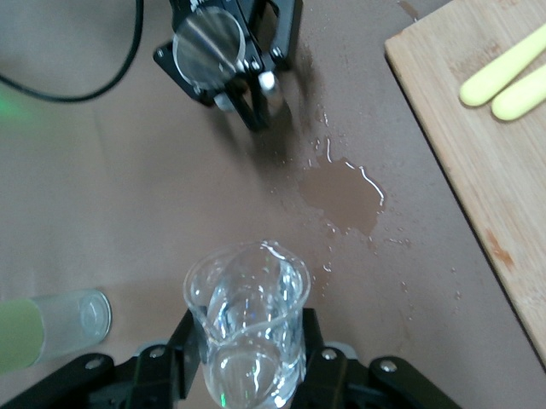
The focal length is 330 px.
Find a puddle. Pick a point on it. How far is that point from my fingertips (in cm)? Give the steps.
Where the fingertips would meet: pixel (253, 325), depth: about 16.4 cm
Puddle: pixel (338, 187), depth: about 31.3 cm
Forward = object depth - fingertip depth = 31.3 - 16.4 = 14.9 cm
Right of the fingertips: about 7.1 cm
Down from the fingertips: about -7.7 cm
Straight-line distance = sqrt(forward^2 + right^2 + down^2) = sqrt(14.9^2 + 7.1^2 + (-7.7)^2) = 18.2 cm
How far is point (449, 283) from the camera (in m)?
0.270
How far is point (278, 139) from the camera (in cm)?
34.2
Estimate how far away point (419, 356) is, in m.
0.274
